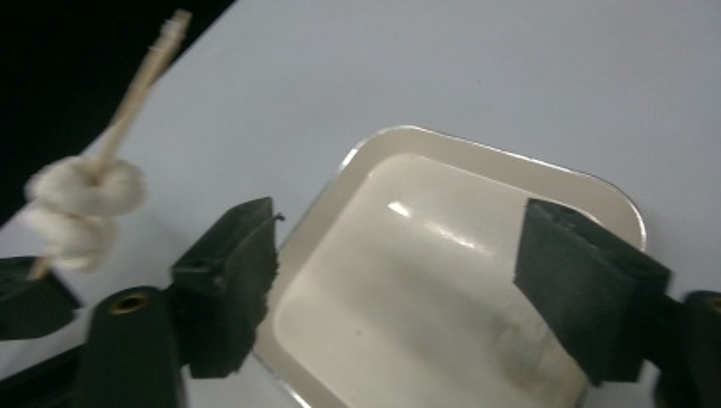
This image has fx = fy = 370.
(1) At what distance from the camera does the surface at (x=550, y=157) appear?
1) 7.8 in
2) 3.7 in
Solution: 1
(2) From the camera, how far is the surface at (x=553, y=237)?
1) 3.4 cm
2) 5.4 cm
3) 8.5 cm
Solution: 3
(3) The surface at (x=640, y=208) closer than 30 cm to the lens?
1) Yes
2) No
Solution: 1
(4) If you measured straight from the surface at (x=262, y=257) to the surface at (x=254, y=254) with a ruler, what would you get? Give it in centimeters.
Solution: 0.5 cm
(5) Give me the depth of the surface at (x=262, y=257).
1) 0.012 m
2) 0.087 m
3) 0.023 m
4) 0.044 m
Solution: 2
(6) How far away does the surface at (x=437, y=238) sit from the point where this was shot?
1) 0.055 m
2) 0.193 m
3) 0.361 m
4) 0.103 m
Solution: 2
